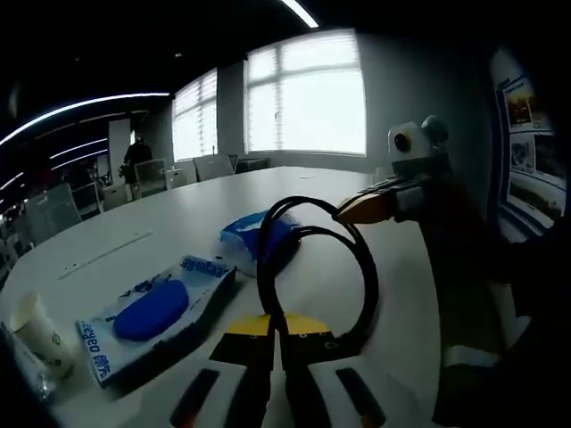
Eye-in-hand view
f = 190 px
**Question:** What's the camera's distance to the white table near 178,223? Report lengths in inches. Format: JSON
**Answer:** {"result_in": 17.3}

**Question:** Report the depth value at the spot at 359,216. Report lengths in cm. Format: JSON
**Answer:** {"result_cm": 16.6}

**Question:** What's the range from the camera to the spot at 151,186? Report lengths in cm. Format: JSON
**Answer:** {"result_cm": 207.7}

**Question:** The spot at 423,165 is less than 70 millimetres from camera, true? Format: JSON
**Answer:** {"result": false}

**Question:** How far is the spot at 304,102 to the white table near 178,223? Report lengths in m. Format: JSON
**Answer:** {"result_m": 2.319}

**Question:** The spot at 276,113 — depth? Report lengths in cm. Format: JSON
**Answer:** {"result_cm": 230.3}

